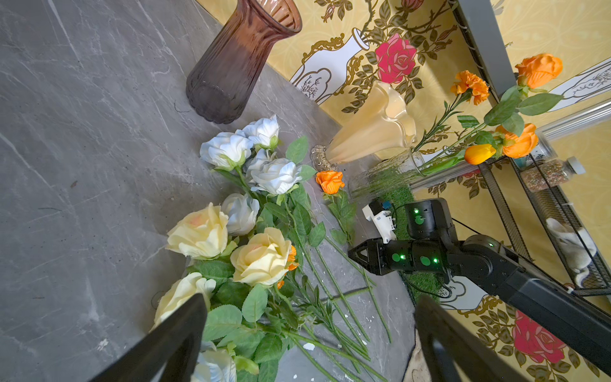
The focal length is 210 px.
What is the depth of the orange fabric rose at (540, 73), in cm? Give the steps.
Physical size ≈ 5.8 cm
Opposite edges: (535, 56), (544, 84)
Apparent size = √((544 - 535)² + (84 - 56)²) = 29 px
Depth = focal length · physical size / apparent size = 210 · 5.8 / 29 = 42.0 cm
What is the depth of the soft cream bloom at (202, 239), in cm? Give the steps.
Physical size ≈ 5.8 cm
Opposite edges: (185, 216), (215, 256)
Apparent size = √((215 - 185)² + (256 - 216)²) = 50 px
Depth = focal length · physical size / apparent size = 210 · 5.8 / 50 = 24.4 cm
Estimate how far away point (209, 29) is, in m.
0.482
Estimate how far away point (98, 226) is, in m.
0.249
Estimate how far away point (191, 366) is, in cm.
8.8
